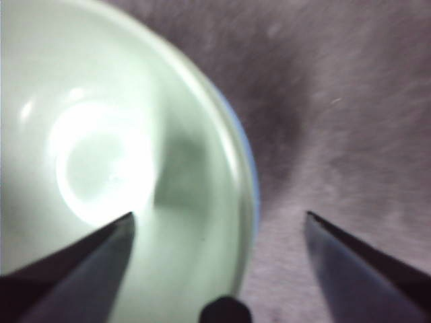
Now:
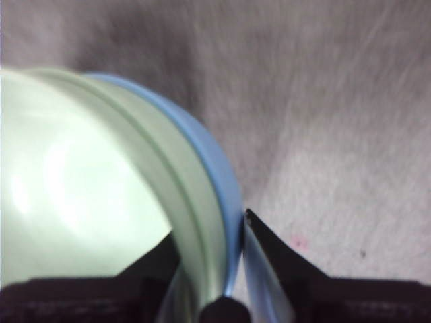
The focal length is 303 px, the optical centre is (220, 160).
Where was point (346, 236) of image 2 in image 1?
out of view
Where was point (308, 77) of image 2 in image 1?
out of view
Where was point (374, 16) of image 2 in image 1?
out of view
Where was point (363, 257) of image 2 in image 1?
out of view
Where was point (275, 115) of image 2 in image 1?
out of view
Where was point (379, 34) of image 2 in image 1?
out of view
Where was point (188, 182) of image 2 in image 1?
moved
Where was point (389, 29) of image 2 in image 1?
out of view
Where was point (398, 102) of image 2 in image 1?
out of view
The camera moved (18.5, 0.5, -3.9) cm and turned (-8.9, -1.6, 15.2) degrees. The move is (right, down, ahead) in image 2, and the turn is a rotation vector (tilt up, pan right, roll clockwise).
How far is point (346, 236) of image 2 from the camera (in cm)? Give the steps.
In image 1: out of view, so can't triangulate
Depth ≈ 18.8 cm
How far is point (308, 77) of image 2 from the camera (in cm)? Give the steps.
In image 1: out of view, so can't triangulate
Depth ≈ 17.0 cm
